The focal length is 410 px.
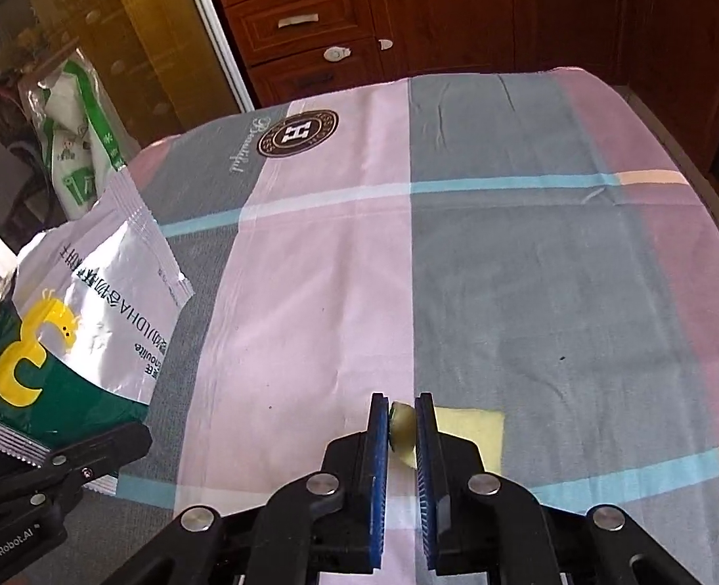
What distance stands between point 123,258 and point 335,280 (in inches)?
4.95

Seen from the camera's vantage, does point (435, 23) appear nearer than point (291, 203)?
No

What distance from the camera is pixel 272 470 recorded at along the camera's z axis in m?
0.185

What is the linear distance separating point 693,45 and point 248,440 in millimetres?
1183

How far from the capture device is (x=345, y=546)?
0.209 feet

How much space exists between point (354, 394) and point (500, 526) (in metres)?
0.143

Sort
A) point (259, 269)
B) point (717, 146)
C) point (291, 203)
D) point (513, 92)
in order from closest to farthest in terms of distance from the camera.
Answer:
1. point (259, 269)
2. point (291, 203)
3. point (513, 92)
4. point (717, 146)

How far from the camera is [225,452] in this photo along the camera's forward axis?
0.196 meters

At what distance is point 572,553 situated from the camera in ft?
0.184

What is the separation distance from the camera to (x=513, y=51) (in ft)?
3.296

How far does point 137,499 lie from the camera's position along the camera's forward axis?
189 millimetres

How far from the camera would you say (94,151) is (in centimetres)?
73.0

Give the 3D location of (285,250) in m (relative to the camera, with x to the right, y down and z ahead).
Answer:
(-0.051, -0.029, 0.273)

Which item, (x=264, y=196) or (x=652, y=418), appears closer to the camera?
(x=652, y=418)

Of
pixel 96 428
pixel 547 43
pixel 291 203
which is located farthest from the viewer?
pixel 547 43

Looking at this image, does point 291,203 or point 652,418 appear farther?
point 291,203

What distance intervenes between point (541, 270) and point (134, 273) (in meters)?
0.219

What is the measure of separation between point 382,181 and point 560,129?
16.0 cm

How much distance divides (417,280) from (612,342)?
0.116m

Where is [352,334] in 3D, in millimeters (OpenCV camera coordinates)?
(-4, 23, 222)

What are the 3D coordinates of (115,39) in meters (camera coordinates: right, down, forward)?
(-0.564, -0.563, 0.649)

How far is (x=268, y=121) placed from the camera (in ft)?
1.312

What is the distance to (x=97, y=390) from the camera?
0.151 meters
